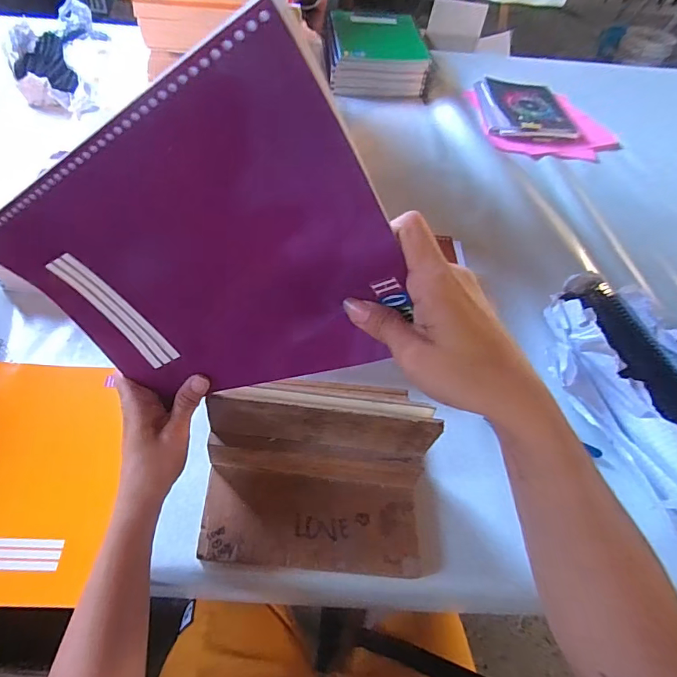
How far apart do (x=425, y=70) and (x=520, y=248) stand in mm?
481

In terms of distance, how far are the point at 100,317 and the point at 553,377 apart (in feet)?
1.646

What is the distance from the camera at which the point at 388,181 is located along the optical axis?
2.710 feet

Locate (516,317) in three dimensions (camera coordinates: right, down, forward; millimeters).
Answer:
(244, -29, 648)

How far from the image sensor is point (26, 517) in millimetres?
462

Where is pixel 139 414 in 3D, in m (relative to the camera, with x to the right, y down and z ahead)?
(-0.159, 0.061, 0.330)

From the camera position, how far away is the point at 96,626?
29.0 centimetres

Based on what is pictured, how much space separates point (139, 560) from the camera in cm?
31.8

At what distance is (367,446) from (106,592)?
0.243 meters

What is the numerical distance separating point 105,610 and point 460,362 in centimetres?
29.7

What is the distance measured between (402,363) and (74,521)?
0.491 meters

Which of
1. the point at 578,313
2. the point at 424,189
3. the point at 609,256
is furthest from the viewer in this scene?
the point at 424,189

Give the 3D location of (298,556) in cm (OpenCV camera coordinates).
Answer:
(-4.0, 20.3, 40.4)

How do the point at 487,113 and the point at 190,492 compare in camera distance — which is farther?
the point at 487,113

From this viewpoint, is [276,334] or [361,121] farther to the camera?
[361,121]

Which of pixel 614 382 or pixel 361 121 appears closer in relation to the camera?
pixel 614 382

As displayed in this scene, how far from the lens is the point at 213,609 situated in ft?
1.701

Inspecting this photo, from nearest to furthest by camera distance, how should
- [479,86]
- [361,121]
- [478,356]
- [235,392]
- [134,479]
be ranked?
[478,356] → [134,479] → [235,392] → [361,121] → [479,86]

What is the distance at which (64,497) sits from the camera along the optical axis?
50.1 centimetres

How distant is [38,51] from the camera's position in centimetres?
83.7

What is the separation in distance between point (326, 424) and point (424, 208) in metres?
0.536

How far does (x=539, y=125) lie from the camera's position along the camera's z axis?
0.910m

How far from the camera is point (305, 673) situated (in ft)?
1.583
